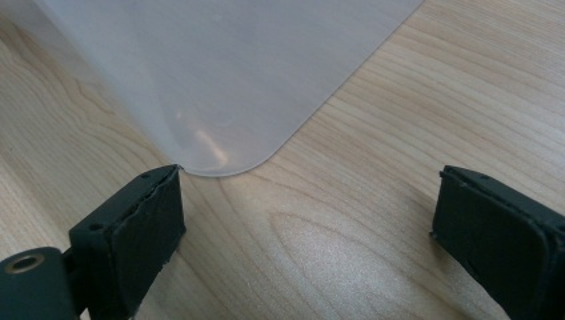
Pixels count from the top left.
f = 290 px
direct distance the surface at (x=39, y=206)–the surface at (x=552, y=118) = 203 millimetres
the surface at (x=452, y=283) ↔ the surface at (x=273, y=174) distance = 68 millimetres
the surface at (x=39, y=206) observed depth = 102 millimetres
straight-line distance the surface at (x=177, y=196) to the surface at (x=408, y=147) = 87 millimetres
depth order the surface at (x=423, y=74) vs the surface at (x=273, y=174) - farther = The surface at (x=423, y=74)
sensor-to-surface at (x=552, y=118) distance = 120 millimetres
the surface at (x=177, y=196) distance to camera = 82 millimetres
